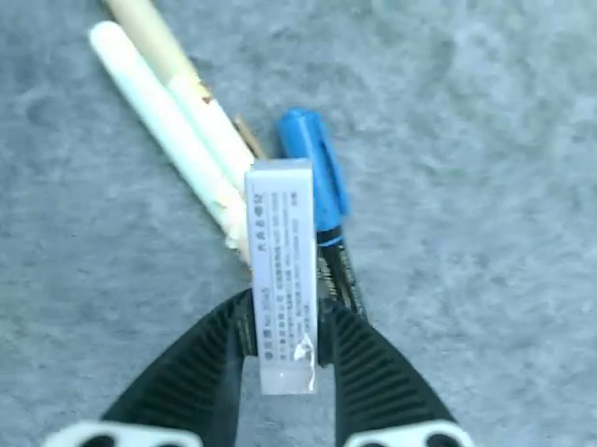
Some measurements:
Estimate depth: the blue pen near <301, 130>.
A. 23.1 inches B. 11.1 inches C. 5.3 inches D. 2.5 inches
C.

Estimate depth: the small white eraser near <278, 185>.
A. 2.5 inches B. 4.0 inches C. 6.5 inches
B.

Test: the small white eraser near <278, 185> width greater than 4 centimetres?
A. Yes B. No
B.

